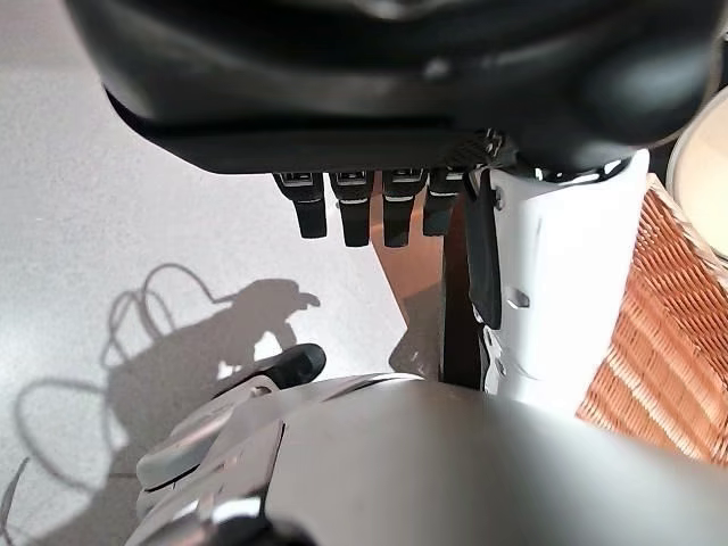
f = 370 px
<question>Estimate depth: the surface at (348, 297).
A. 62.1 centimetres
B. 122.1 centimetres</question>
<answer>A. 62.1 centimetres</answer>
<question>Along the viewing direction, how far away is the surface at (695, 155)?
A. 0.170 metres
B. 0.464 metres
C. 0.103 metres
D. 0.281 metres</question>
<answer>B. 0.464 metres</answer>
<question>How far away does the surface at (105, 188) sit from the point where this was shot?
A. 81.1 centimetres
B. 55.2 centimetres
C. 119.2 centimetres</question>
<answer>B. 55.2 centimetres</answer>
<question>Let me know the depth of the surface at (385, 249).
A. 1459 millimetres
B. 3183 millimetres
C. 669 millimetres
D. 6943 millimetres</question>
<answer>C. 669 millimetres</answer>
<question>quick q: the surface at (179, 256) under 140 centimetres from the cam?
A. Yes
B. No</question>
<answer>A. Yes</answer>
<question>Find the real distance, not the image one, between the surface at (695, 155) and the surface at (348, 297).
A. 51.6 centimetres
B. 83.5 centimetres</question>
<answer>A. 51.6 centimetres</answer>
